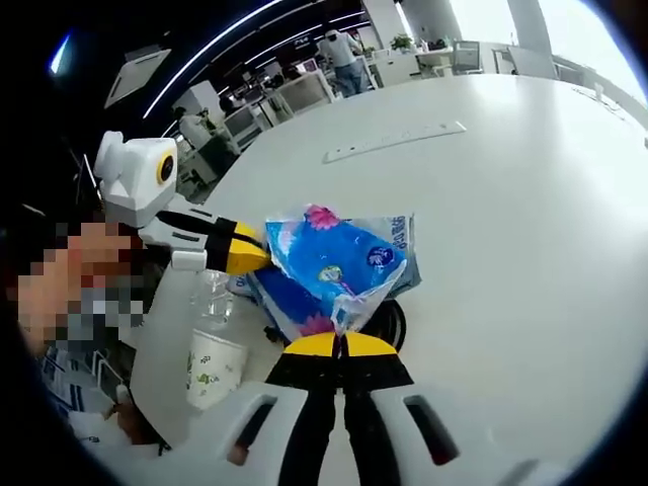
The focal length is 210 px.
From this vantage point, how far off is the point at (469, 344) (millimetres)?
129 millimetres

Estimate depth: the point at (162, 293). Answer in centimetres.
36.6 centimetres

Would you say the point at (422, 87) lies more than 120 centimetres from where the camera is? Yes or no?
no

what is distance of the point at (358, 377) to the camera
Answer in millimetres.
64 millimetres

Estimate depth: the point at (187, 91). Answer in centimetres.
359.0 centimetres

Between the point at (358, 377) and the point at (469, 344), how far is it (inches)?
4.9 inches

